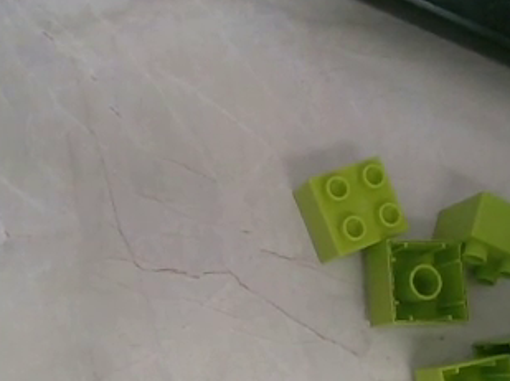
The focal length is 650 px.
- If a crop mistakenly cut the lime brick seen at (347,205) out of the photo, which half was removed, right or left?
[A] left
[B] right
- [B]
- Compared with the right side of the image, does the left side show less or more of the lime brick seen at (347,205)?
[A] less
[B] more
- [A]
